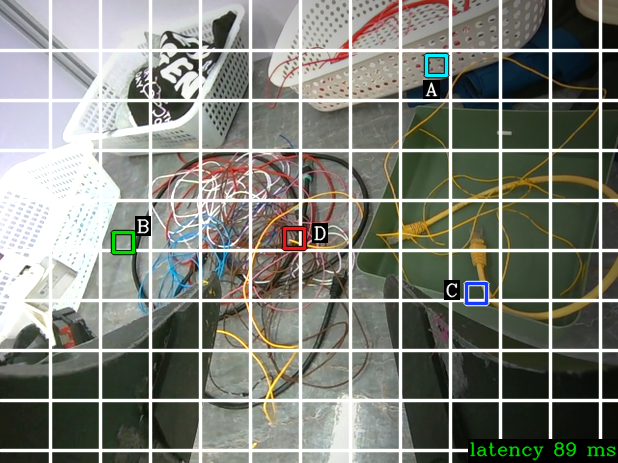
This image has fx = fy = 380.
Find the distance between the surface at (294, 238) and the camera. 47.3 cm
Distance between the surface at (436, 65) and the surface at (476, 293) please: 25.5 cm
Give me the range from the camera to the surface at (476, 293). 36.0 cm
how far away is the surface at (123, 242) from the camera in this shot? 64.0 cm
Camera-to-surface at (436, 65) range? 42.1 cm
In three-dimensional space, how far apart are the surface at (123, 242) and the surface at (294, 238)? 34.2 cm
